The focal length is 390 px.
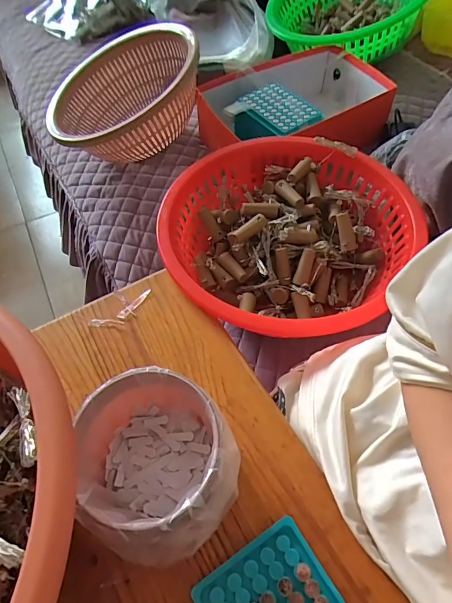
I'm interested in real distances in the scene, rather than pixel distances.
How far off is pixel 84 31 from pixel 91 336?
3.015 ft

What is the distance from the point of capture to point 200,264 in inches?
21.60

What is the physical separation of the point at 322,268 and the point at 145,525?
37.5 centimetres

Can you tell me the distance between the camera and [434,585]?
284mm

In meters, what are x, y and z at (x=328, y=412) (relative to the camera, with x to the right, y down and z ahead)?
(0.097, 0.105, 0.371)

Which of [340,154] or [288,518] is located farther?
[340,154]

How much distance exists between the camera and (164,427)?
364 mm

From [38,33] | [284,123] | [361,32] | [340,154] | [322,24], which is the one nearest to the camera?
[340,154]

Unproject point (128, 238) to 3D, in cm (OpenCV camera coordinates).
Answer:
(-16.0, -10.3, 64.7)

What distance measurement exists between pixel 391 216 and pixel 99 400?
43.8 cm

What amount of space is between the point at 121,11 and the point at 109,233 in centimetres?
72.3

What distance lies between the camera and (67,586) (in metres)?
0.31

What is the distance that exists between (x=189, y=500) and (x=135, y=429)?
0.380ft

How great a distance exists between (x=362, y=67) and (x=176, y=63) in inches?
13.29

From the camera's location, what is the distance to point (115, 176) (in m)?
0.72

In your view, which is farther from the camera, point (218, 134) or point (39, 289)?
point (39, 289)

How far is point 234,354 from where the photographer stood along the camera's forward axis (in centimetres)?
41.9

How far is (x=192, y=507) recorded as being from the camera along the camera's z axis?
265 mm

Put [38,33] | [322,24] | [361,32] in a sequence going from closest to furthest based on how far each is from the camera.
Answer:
[361,32] < [322,24] < [38,33]

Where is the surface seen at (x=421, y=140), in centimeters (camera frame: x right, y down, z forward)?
(26.8, -22.1, 54.0)

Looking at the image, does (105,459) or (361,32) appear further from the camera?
(361,32)

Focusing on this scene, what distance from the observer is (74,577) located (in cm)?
31.1

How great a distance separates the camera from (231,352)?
420 millimetres
